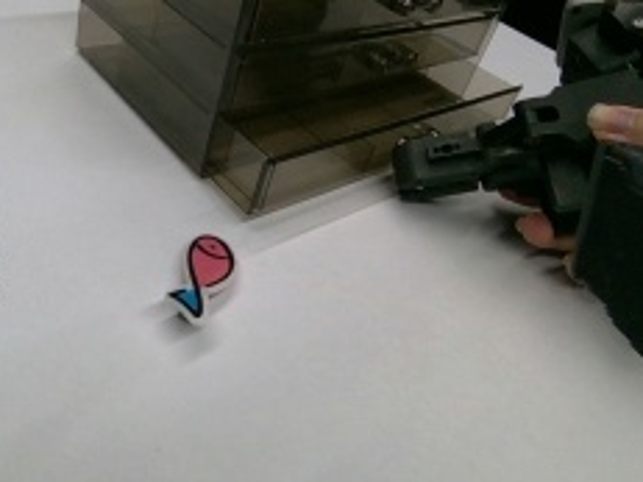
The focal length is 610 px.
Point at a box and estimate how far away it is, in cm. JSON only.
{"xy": [290, 9], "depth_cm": 26.1}
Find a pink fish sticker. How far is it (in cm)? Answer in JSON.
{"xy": [210, 254], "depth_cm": 24.6}
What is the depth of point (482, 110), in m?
0.380
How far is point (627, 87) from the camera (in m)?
0.267
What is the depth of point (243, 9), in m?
0.246
